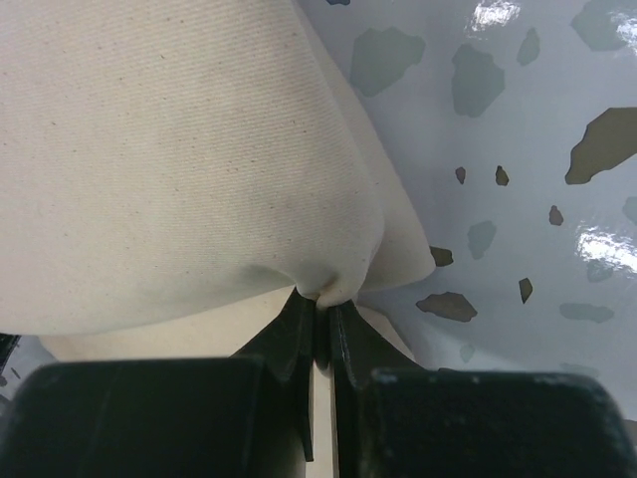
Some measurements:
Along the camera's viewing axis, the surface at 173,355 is 21.9 cm out.
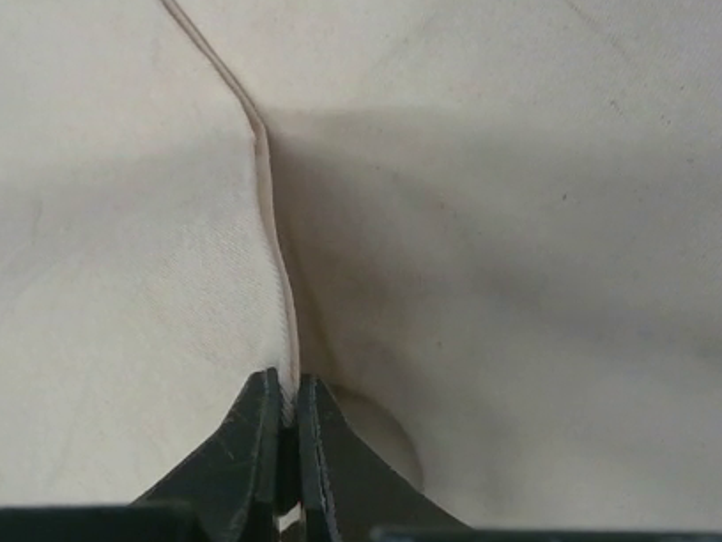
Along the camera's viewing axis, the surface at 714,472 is 16.6 cm out.
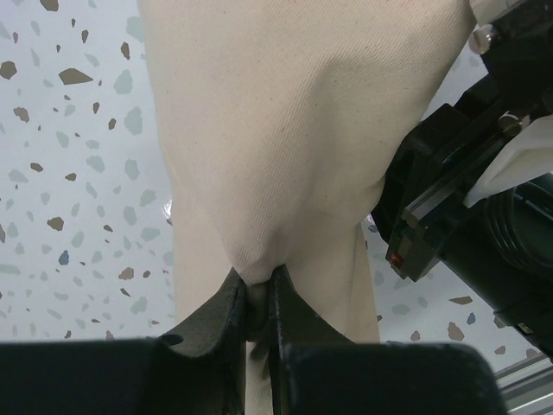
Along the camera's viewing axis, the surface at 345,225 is 14.1 cm out.
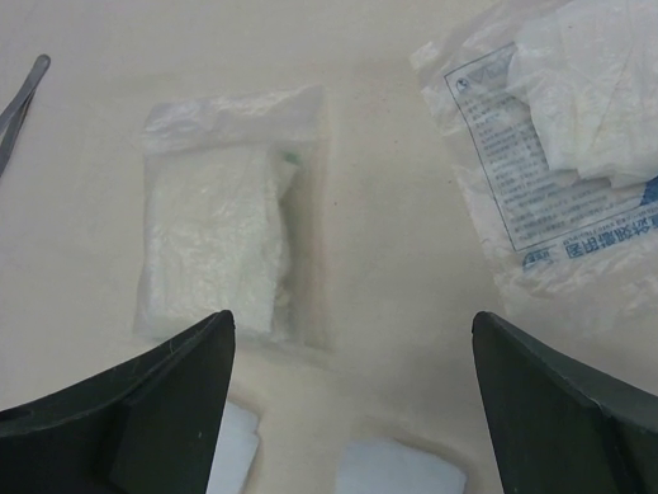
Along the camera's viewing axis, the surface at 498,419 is 12.1 cm out.
